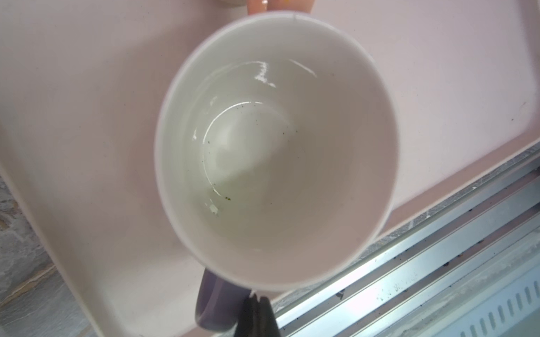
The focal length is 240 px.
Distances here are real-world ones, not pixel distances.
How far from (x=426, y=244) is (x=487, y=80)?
0.444 ft

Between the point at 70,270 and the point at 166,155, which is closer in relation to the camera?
the point at 166,155

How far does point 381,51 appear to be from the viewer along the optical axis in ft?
0.597

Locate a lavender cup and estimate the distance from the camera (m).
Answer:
(274,150), 0.153 m

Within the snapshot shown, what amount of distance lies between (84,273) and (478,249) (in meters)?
0.312

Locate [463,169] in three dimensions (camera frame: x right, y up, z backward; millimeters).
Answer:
(160, -1, -205)

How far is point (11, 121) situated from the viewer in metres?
0.130

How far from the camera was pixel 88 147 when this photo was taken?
0.461ft

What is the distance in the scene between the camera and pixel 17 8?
0.421ft

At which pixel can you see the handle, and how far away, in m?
(211,306), 0.087 m

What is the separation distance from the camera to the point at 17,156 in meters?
0.129

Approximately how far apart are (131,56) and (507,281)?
355 millimetres

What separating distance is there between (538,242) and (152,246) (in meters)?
0.338

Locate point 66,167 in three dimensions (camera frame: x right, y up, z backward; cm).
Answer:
(-12.5, 0.1, -13.8)

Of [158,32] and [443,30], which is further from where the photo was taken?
[443,30]

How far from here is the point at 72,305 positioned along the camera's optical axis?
0.478 feet

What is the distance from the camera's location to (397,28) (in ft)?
0.602

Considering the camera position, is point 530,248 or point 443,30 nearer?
point 443,30

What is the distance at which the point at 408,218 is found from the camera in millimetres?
186
